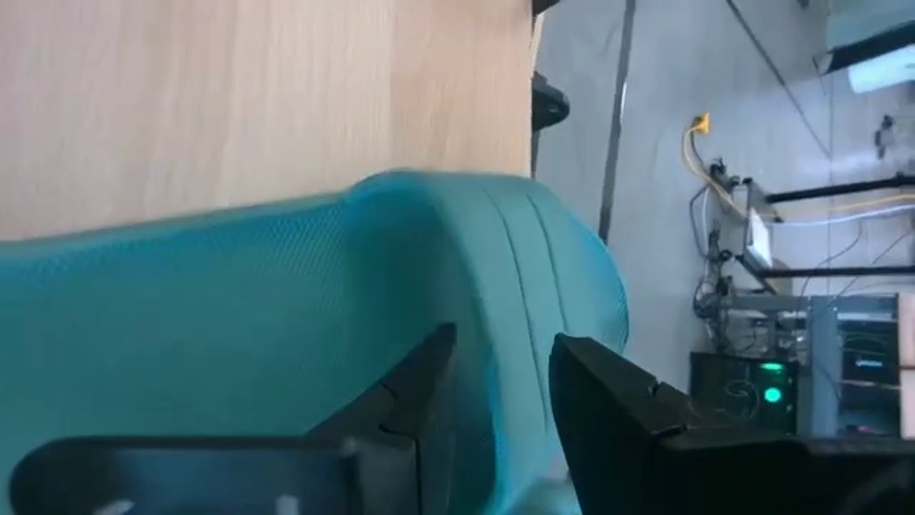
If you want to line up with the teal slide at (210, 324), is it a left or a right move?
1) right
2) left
2
